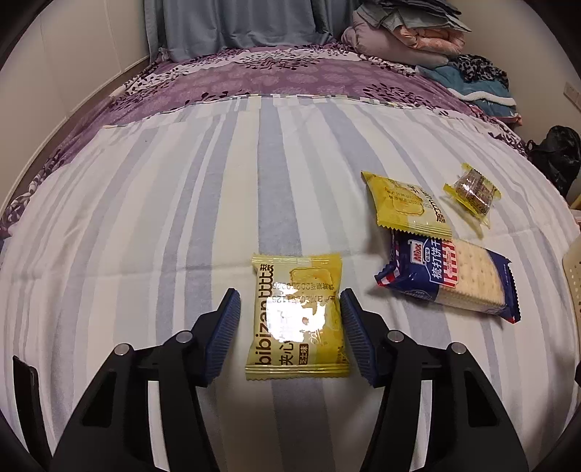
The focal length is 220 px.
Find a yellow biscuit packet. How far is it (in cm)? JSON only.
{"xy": [297, 340], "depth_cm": 10.5}
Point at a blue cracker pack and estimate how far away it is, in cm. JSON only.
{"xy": [426, 268], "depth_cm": 11.0}
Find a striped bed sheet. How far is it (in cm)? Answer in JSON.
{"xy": [126, 246], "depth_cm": 14.8}
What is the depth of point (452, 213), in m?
0.158
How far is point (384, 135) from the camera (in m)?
0.232
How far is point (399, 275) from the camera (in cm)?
11.1
